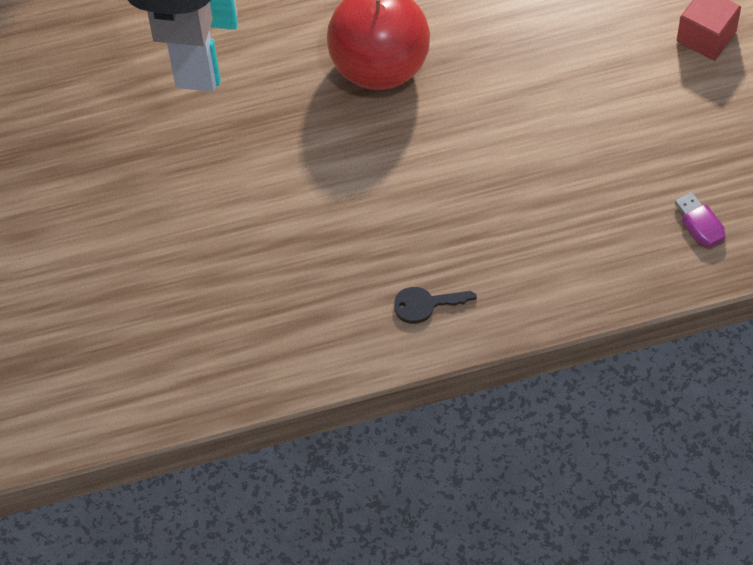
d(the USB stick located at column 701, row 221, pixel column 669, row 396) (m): 1.03
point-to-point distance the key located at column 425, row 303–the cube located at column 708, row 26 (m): 0.25
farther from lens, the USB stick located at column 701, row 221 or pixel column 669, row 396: pixel column 669, row 396
